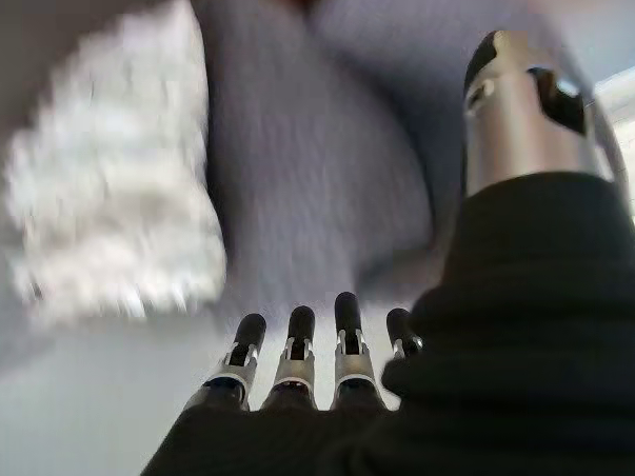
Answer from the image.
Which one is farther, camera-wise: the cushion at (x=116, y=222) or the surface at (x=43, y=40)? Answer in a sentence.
Checking the cushion at (x=116, y=222) against the surface at (x=43, y=40), the farther from the camera turns out to be the surface at (x=43, y=40).
